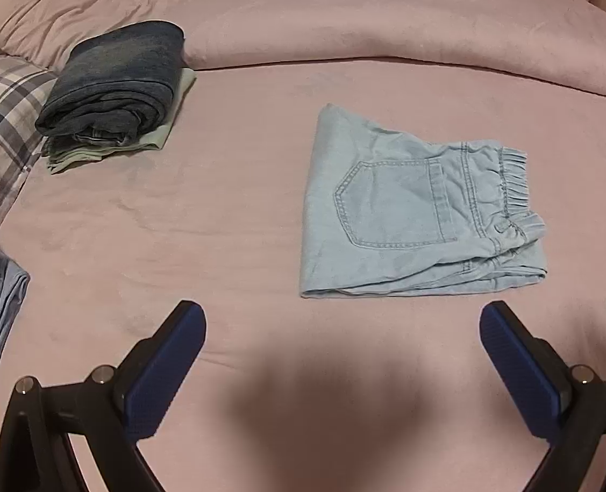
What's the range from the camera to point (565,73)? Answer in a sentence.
Point (565,73) lies at roughly 40 centimeters from the camera.

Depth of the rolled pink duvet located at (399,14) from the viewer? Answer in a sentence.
Measured from the camera, the rolled pink duvet located at (399,14) is 42 centimeters away.

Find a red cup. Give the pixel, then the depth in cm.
I don't see any red cup in this image.

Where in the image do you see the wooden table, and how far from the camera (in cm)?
This photo doesn't show any wooden table.

